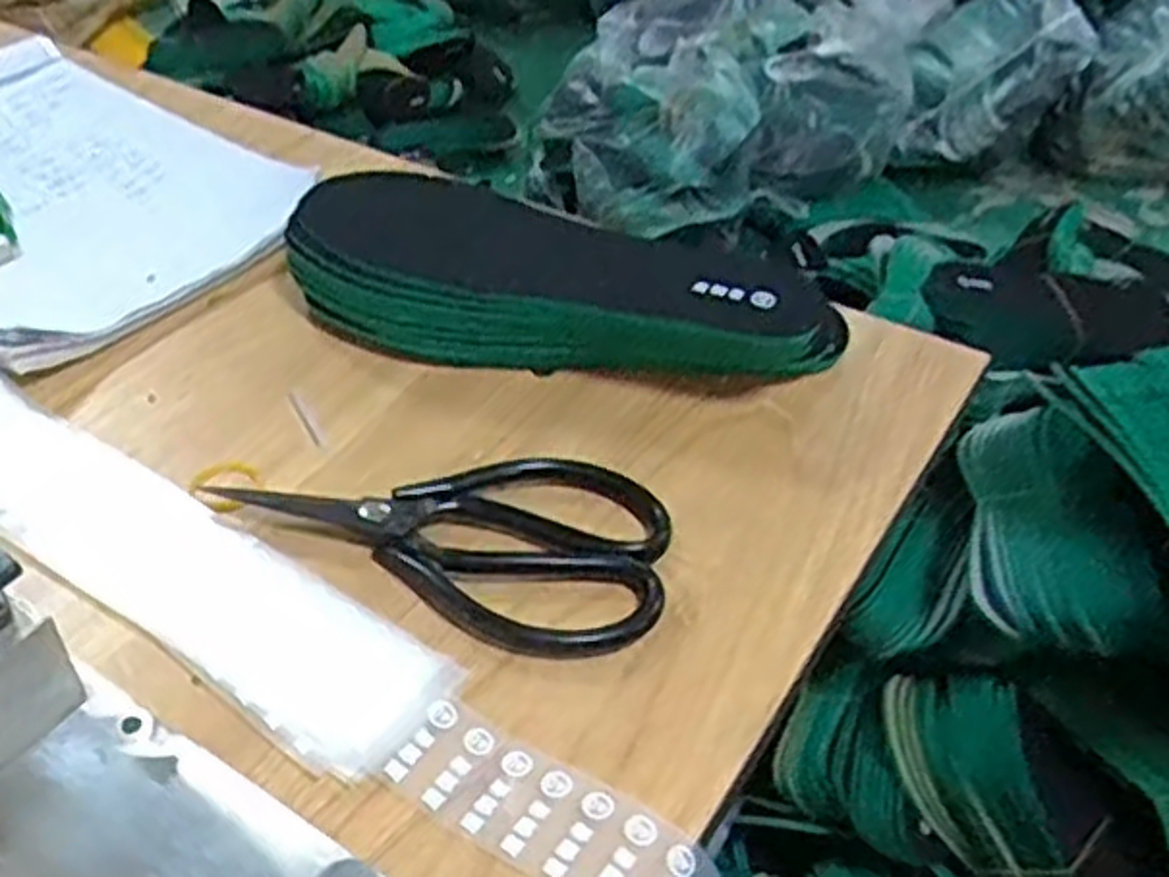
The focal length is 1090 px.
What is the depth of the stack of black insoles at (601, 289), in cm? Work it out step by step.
Opposite edges: (285, 229), (832, 364)
Physical size across the view ≈ 26.2 cm
Size in pixels = √((832 − 285)² + (364 − 229)²) = 563 px
Distance = focal length × physical size / size in pixels = 1090 × 26.2 / 563 = 50.7 cm
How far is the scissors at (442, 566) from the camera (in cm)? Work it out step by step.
Opposite edges: (200, 496), (654, 496)
Physical size across the view ≈ 18.7 cm
Size in pixels = 654 − 200 = 454 px
Distance = focal length × physical size / size in pixels = 1090 × 18.7 / 454 = 44.9 cm
